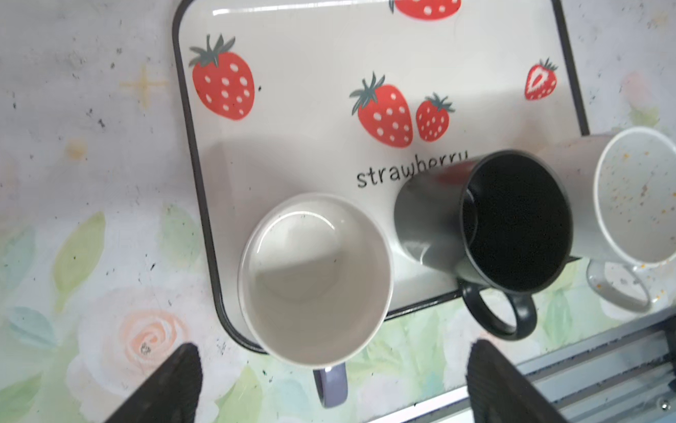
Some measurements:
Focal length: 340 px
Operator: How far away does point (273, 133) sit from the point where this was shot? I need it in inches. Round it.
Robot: 11 inches
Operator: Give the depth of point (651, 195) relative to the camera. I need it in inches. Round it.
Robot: 10 inches
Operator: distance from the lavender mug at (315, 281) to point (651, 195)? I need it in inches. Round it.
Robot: 10 inches
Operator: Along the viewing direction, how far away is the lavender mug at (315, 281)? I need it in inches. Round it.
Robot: 11 inches
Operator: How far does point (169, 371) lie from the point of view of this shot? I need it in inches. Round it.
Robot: 3 inches
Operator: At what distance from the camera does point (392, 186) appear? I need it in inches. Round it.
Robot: 12 inches
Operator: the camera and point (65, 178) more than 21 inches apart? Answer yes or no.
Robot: No
